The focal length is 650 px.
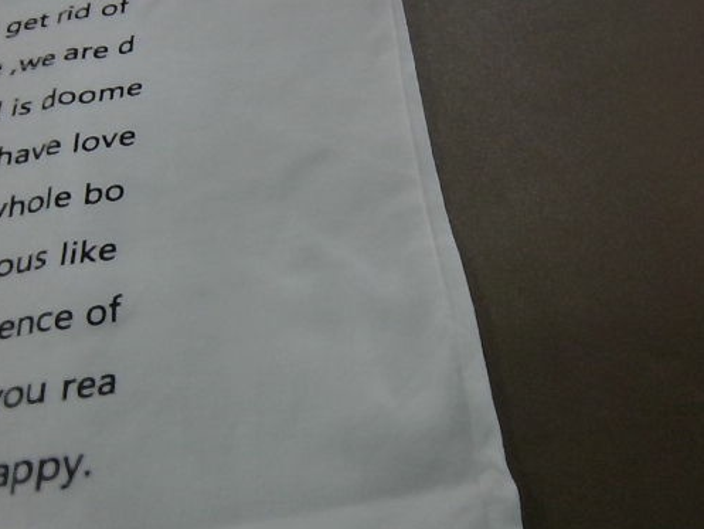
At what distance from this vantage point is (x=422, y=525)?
16.7cm

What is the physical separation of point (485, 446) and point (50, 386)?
127mm

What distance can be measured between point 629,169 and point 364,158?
0.275ft

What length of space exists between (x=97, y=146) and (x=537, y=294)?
6.25 inches

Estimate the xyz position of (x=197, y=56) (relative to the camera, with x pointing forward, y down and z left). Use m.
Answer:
(0.246, -0.079, 0.058)

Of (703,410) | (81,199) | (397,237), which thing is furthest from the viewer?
(81,199)

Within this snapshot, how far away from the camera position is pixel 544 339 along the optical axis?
184 millimetres

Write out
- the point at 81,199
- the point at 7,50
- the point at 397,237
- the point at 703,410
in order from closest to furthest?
the point at 703,410 → the point at 397,237 → the point at 81,199 → the point at 7,50

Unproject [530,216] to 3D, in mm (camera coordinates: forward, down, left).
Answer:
(201, -15, -55)

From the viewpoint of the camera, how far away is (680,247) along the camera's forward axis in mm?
190

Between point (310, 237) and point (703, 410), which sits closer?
point (703, 410)

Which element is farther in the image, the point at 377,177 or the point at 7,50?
the point at 7,50

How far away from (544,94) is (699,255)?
0.072 m

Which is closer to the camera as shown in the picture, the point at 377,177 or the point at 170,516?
the point at 170,516

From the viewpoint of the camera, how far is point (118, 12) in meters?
0.261

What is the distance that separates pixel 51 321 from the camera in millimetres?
204

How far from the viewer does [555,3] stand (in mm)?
236

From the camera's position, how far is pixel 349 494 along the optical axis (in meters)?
0.172

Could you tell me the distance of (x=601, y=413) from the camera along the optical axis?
0.174m

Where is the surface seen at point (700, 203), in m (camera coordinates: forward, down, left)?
(0.195, -0.018, -0.105)

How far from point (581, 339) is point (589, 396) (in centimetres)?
1.6

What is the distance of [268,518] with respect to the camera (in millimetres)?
172

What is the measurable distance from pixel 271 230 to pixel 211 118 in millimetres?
53
